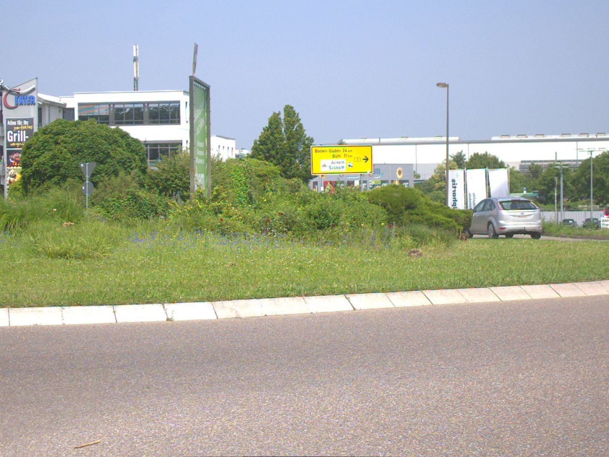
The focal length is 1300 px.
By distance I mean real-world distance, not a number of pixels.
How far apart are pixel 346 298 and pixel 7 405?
5850mm

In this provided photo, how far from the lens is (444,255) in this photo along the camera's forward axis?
1998 centimetres

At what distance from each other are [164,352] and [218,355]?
53cm

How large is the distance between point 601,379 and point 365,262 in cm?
874

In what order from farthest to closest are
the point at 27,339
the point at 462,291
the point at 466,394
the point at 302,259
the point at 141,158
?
the point at 141,158 > the point at 302,259 > the point at 462,291 > the point at 27,339 > the point at 466,394

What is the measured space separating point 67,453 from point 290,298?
6550mm

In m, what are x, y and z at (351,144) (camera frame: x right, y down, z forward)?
(1.82, -3.20, 50.11)

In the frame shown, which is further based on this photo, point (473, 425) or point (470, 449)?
point (473, 425)

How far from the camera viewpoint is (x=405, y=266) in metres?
17.3

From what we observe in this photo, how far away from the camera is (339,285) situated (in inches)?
576

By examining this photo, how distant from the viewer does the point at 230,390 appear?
8.98 metres

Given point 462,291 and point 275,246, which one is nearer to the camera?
point 462,291

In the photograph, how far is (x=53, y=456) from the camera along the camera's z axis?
23.2ft

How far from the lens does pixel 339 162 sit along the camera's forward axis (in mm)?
49853

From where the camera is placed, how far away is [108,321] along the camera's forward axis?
12.7 m

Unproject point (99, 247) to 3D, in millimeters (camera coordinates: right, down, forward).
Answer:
(-2795, 260, 17784)

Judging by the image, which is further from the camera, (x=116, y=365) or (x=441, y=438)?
(x=116, y=365)

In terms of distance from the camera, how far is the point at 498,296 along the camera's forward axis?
1482cm

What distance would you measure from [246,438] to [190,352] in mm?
3357

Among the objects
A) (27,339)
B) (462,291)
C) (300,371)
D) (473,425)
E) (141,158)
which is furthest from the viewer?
(141,158)

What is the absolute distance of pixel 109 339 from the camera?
11.5 m

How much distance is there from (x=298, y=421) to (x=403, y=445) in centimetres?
84

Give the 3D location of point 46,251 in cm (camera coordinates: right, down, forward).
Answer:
(-355, 31, 1789)
